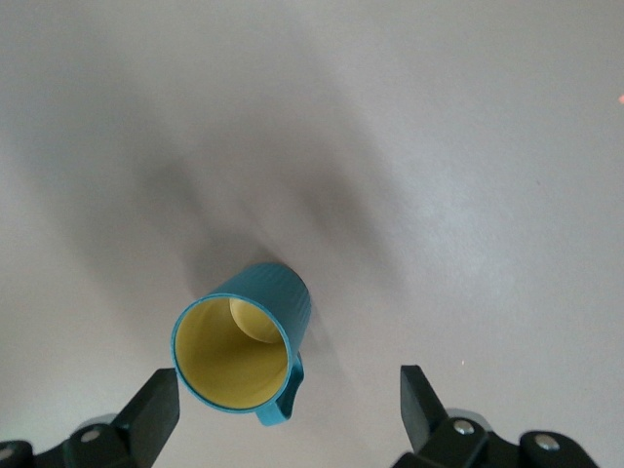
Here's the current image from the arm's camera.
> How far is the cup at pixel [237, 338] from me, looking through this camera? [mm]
316 millimeters
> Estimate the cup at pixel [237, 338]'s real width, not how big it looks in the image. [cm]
8.3 centimeters
